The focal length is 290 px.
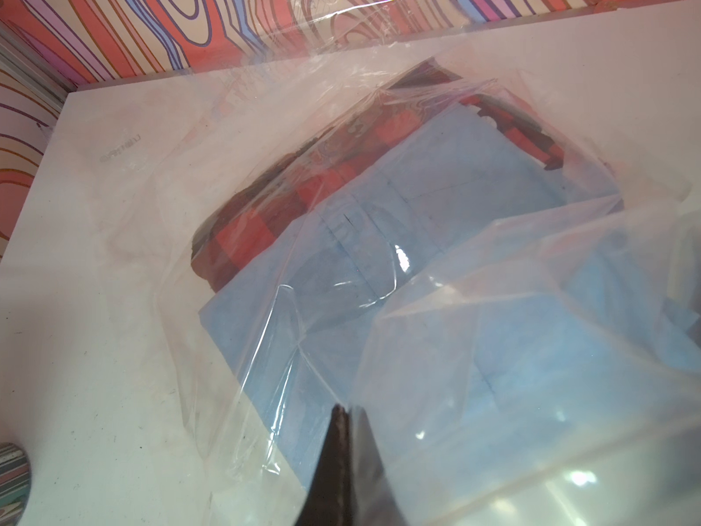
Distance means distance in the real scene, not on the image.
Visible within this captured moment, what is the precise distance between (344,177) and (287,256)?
0.076 m

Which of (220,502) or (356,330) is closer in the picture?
(356,330)

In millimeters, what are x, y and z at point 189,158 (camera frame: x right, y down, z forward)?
(-205, -124, 367)

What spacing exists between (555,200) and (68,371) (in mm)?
477

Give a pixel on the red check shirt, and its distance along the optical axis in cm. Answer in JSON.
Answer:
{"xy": [287, 218], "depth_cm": 23.0}

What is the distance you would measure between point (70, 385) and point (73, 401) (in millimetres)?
17

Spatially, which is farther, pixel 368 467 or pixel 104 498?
pixel 104 498

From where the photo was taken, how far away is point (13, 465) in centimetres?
26.8

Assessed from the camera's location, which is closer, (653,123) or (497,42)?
(653,123)

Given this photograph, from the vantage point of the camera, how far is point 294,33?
1.302ft

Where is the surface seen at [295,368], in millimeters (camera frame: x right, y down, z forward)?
(-40, 70, 209)

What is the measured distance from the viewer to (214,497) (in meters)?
0.247

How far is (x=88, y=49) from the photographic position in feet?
1.375

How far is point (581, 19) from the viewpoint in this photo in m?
0.345

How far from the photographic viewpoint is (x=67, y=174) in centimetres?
39.2

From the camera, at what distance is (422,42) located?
37.0cm

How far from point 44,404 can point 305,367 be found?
0.301 metres

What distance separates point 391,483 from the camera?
20.7 centimetres
